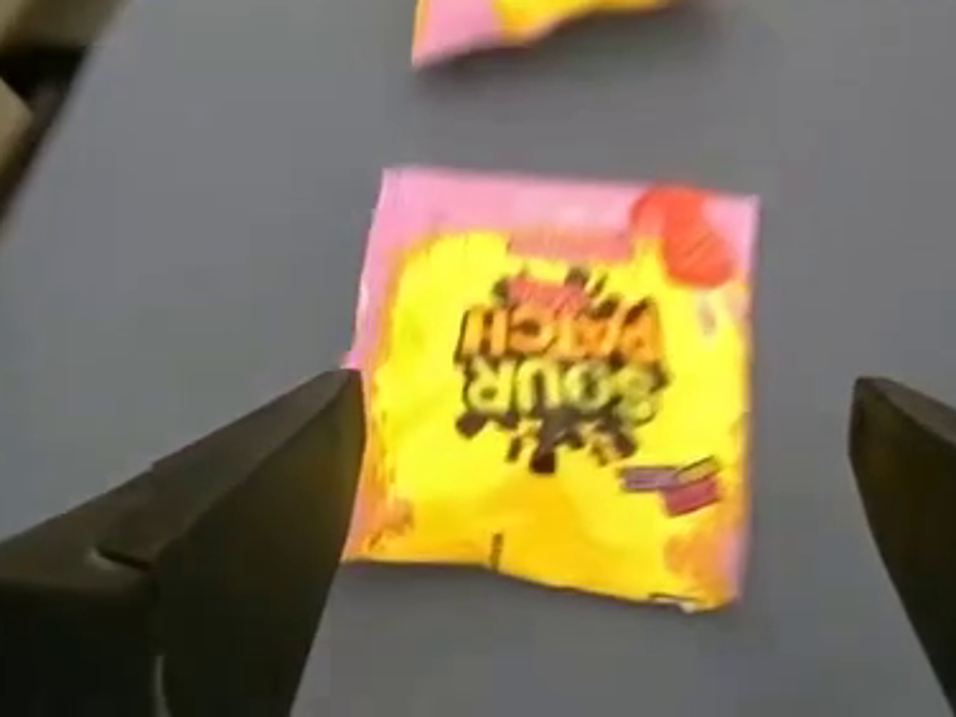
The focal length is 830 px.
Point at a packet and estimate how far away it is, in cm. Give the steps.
Pixel: (547, 357)
Edge pixels: (539, 580), (569, 184)
Apparent span = √((569 - 539)² + (580 - 184)²) = 397 px
Real span ≈ 7.9 cm
Depth = focal length · real span / apparent span = 830 · 7.9 / 397 = 16.5 cm
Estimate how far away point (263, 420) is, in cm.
8.7
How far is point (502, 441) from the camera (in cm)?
14.3
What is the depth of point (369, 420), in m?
0.147
